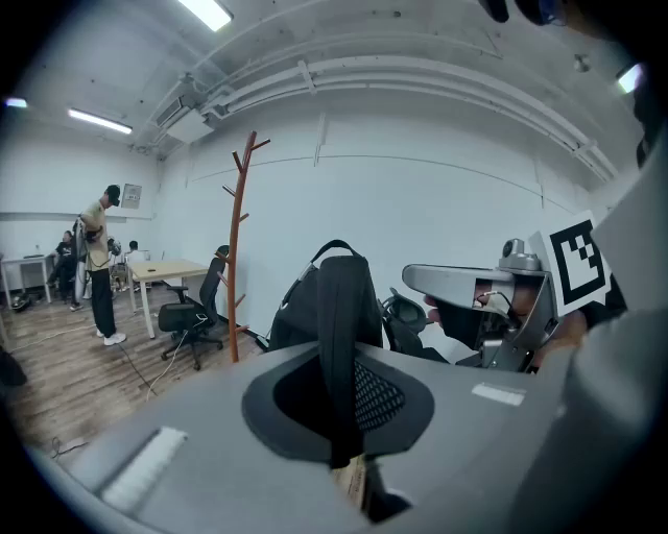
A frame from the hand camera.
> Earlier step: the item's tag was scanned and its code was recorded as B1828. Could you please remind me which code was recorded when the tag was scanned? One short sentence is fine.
The recorded code was B1828.
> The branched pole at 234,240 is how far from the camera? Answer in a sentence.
In camera coordinates, the branched pole at 234,240 has a depth of 1.9ft.
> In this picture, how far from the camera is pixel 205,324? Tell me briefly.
The distance from the camera to pixel 205,324 is 3.9ft.
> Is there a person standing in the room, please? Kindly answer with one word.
Yes
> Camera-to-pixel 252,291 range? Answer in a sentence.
Judging by eye, pixel 252,291 is 5.7ft from the camera.
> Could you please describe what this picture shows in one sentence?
A wide-angle wrist or gripper camera view shows a dark bag-like item and grey gripper parts up close, with a wooden coat stand, an office chair, a table and a few people in a white-walled room behind.
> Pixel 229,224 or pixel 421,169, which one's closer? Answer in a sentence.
In this photo, of pixel 421,169 and pixel 229,224, the one closer to the camera is pixel 421,169.
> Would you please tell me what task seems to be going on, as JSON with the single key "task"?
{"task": "handling a dark bag-like item with a gripper"}
